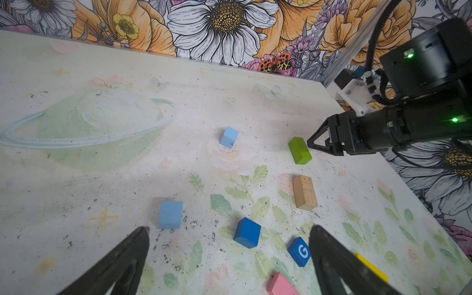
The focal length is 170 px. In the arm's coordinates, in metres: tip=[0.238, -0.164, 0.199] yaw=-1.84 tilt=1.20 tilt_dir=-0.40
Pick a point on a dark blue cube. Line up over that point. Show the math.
Dark blue cube: pixel (247, 232)
Going straight down, the gripper lands at: (186, 272)
Offset right in the picture ≈ 0.082 m
Offset up in the picture ≈ 0.045 m
Picture right, in the arm's axes = (cos(yaw), sin(yaw)) = (cos(-1.84), sin(-1.84)) = (-0.266, -0.964)
Picture up, in the arm's axes = (-sin(yaw), cos(yaw)) = (0.964, -0.266)
Move = offset right × picture right + offset up × picture up = 0.082 × (-0.266, -0.964) + 0.045 × (0.964, -0.266) = (0.022, -0.091) m
Target = tip + move = (0.238, -0.164) + (0.022, -0.091) = (0.260, -0.255) m
Distance to move = √(0.022² + (-0.091)²) = 0.094 m
Lined up already (within 0.02 m)? 0.094 ≥ 0.02, so no
